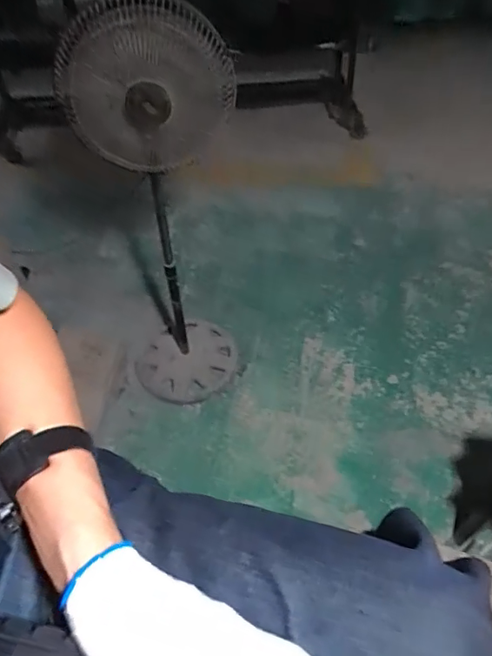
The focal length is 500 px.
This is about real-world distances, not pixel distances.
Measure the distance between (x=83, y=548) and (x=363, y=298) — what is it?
4.827 ft

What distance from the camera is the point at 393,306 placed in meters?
1.637

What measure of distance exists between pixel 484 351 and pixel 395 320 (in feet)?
0.902

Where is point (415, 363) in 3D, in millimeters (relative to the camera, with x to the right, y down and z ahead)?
(499, 105, 1472)

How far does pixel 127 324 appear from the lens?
1.635 metres

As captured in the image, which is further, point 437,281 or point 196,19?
point 437,281

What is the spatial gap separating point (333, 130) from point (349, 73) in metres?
0.288

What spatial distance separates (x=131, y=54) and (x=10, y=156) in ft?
6.011

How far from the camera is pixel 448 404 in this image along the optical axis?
53.61 inches

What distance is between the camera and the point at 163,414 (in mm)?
1407

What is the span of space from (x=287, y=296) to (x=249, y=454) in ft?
1.930

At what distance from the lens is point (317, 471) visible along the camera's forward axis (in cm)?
127.2

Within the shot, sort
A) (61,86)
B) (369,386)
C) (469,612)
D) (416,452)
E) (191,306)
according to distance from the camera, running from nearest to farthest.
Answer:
(469,612), (61,86), (416,452), (369,386), (191,306)

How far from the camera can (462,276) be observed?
1.703 metres

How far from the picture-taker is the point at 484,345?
1496 mm

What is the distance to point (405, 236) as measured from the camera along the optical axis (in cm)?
186.7

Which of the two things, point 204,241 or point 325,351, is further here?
point 204,241

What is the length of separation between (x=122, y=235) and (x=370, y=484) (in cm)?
122.7

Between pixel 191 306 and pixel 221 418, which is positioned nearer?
pixel 221 418

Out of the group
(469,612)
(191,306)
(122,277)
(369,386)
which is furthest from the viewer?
(122,277)

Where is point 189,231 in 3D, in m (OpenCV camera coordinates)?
(-0.215, -0.363, 1.951)

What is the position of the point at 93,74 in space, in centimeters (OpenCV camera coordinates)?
(-23.6, -39.1, 81.0)

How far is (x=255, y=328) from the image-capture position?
1575 mm
